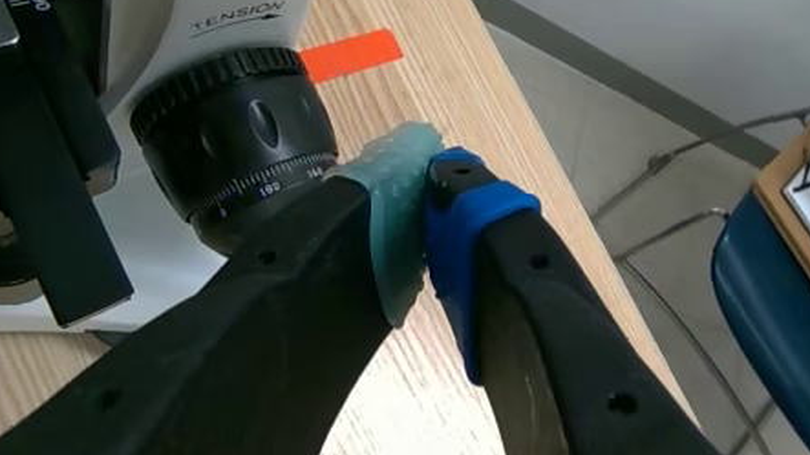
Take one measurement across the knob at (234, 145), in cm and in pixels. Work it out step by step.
Actual size ≈ 5.5 cm
Edges: (159, 187), (321, 97)
Size in pixels = √((321 - 159)² + (187 - 97)²) = 185 px
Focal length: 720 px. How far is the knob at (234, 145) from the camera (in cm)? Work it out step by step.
Distance from the camera = focal length · actual size / size in pixels = 720 · 5.5 / 185 = 21.4 cm
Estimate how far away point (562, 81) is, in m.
1.52
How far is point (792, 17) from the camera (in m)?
1.23
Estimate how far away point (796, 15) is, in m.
1.22
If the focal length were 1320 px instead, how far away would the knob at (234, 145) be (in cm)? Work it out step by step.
Distance from the camera = focal length · actual size / size in pixels = 1320 · 5.5 / 185 = 39.2 cm
